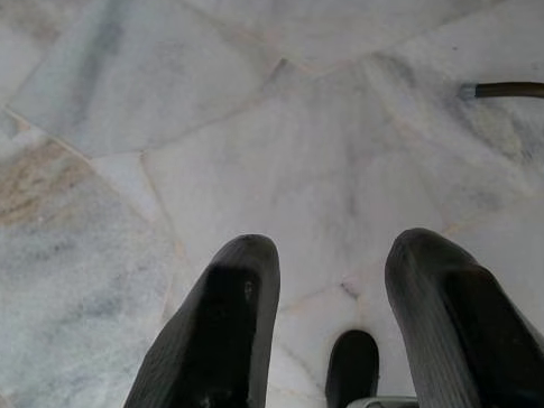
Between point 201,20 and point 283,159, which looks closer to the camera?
point 283,159

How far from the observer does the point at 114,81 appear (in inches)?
31.53

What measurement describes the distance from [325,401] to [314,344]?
0.272 ft

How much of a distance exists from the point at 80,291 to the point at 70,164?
0.690 feet

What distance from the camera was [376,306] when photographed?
26.75 inches

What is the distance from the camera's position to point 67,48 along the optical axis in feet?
2.70

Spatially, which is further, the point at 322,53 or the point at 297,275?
the point at 322,53

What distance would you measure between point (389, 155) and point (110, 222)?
0.46 m

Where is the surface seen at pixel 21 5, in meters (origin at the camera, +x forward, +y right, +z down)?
(0.855, -0.444, -0.354)

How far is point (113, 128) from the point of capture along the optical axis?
78.0 cm

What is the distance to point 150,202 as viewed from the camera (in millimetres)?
744

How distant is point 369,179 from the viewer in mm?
729

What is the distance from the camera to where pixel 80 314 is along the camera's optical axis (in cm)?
71.1

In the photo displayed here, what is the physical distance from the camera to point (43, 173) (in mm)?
771

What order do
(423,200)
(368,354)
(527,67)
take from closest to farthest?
(368,354), (423,200), (527,67)

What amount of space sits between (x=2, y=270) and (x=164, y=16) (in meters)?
0.50

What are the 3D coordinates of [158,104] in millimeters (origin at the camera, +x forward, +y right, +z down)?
(784, -188, -165)

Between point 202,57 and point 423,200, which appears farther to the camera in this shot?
point 202,57

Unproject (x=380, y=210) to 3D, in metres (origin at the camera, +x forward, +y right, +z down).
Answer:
(0.716, 0.173, 0.011)

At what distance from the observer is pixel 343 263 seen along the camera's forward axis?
69.8 centimetres

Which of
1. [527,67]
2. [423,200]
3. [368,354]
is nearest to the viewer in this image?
[368,354]

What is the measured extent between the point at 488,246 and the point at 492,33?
39.7 cm

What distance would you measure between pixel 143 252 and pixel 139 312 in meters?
0.09
